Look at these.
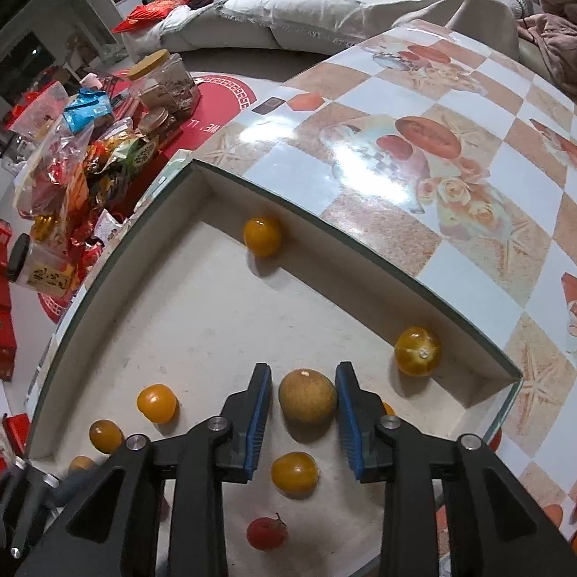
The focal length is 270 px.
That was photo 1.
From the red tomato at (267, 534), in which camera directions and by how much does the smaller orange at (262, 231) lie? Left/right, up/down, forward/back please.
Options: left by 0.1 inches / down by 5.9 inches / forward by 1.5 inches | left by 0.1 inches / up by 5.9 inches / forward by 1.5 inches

left by 0.1 inches / up by 5.9 inches / forward by 1.5 inches

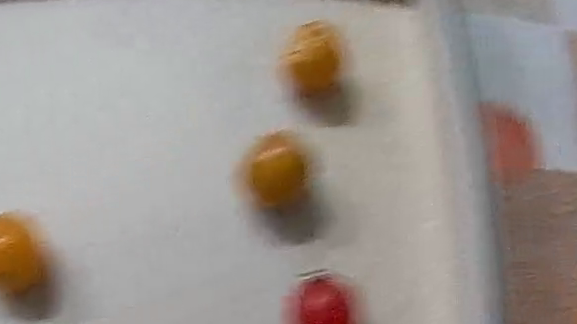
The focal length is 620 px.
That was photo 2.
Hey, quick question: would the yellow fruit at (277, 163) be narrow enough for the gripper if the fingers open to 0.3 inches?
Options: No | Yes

No

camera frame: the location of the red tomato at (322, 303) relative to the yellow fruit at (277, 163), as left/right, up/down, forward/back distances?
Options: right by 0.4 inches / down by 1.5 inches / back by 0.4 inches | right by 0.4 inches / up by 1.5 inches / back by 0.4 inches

right by 0.4 inches / down by 1.5 inches / back by 0.4 inches

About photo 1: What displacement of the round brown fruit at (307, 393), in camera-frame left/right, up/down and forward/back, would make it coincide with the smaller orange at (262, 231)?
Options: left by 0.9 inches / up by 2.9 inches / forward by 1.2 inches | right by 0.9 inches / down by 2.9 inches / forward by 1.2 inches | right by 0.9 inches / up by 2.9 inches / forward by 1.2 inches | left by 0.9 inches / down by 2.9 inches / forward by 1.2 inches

left by 0.9 inches / up by 2.9 inches / forward by 1.2 inches

